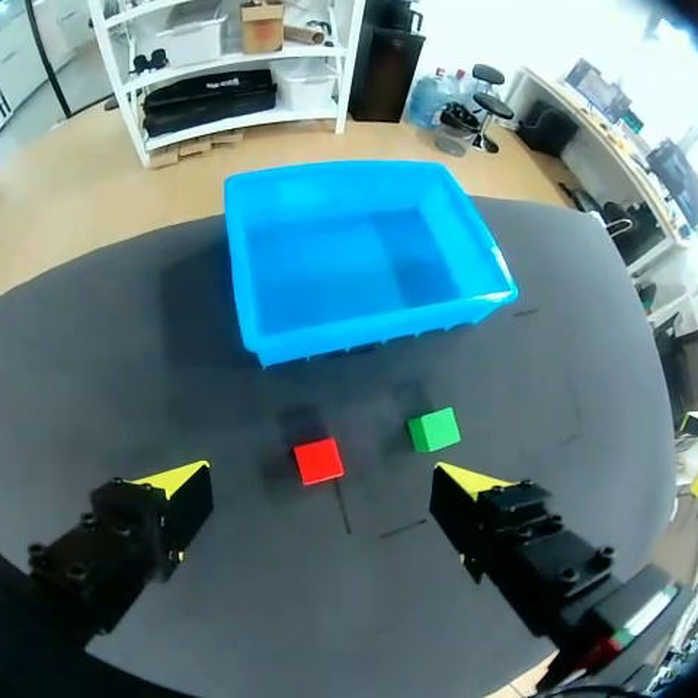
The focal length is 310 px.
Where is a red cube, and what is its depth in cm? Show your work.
Pixel: (317, 458)
Edge pixels: (299, 466), (340, 455)
Size in pixels = √((340 − 299)² + (466 − 455)²) = 42 px
Real size ≈ 3.0 cm
Distance from the camera = focal length × real size / size in pixels = 310 × 3.0 / 42 = 22.1 cm
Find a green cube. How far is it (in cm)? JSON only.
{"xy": [434, 429], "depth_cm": 22.3}
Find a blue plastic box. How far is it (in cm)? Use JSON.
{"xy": [354, 255], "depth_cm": 29.3}
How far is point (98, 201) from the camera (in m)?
1.17
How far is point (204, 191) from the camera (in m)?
1.21
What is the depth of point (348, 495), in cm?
23.0
